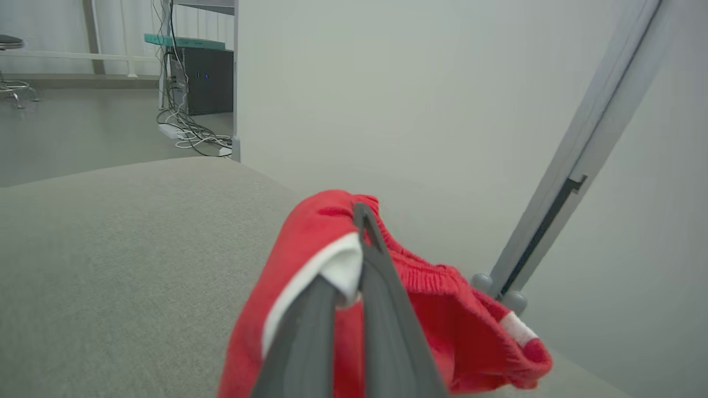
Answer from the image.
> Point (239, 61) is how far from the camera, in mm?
947 millimeters
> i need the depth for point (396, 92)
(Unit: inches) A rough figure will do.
24 inches
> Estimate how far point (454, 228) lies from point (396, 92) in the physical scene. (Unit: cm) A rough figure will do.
34 centimeters
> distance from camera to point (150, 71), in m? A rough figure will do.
1.96 meters
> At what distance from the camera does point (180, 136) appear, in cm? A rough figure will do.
158 centimeters
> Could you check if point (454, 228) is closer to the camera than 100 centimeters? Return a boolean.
True
